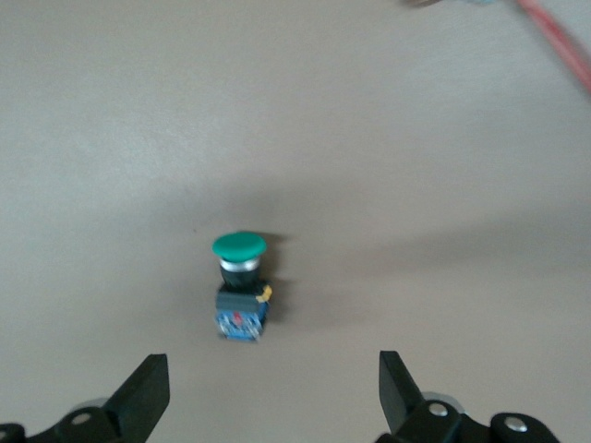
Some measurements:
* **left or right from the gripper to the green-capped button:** left
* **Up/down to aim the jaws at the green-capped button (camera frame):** up
